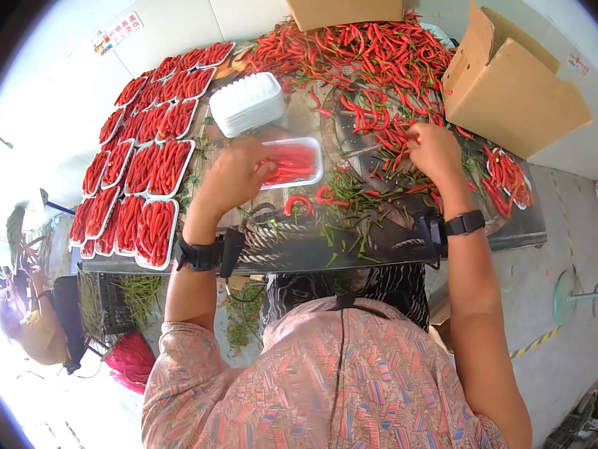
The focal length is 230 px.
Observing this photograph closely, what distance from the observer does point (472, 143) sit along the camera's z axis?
14.58 inches

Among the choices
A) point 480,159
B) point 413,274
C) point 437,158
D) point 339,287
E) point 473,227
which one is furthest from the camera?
point 339,287

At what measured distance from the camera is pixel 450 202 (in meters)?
0.249

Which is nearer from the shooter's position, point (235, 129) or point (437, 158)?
point (437, 158)

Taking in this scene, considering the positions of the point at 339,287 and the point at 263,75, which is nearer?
the point at 263,75

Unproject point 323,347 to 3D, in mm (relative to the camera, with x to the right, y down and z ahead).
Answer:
(25, 134, 223)

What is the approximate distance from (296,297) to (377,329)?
0.815 feet

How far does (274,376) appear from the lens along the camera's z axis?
0.193 m

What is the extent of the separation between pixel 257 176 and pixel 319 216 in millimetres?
119

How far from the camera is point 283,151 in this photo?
0.375 metres

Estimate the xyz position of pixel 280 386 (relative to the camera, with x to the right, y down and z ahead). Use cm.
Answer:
(-2.0, 15.2, 17.8)

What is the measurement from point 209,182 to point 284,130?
212mm

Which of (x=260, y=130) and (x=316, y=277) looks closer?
(x=260, y=130)

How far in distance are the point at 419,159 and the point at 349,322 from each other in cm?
24.5

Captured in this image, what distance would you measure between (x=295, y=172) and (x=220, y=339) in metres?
0.997

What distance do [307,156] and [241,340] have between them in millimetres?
929

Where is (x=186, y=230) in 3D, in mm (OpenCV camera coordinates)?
(-145, 6, 271)

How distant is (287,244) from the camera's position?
362mm

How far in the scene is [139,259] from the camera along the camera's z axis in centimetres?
36.7

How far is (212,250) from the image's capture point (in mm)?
293

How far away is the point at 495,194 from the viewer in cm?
32.9

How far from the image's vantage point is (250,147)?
295 mm

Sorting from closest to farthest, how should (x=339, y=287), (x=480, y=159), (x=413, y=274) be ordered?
(x=480, y=159) < (x=413, y=274) < (x=339, y=287)
